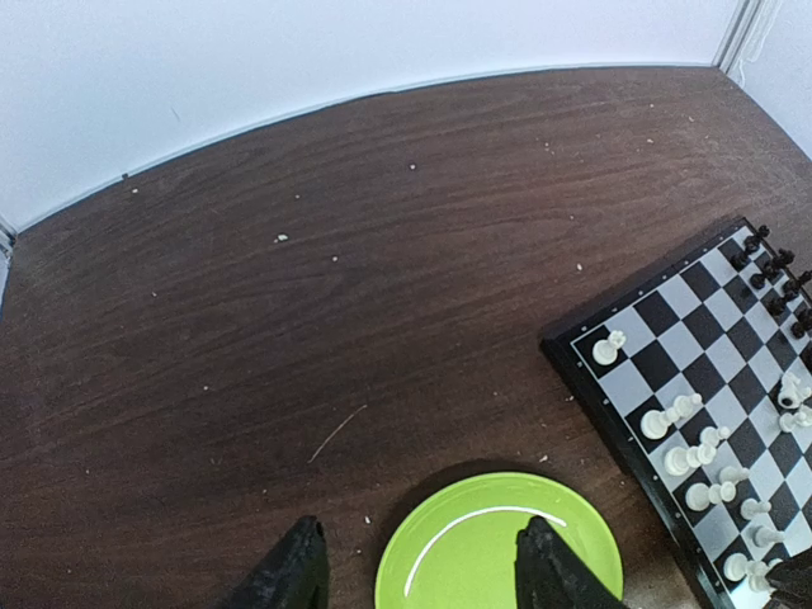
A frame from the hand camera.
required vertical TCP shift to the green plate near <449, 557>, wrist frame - down by 6 inches
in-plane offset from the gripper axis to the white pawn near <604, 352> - right by 5 inches, down by 2 inches
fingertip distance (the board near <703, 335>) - 12 inches
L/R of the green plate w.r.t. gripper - right
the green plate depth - 9 inches
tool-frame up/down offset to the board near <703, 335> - down by 2 inches
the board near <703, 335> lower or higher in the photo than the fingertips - higher
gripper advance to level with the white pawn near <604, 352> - 7 inches
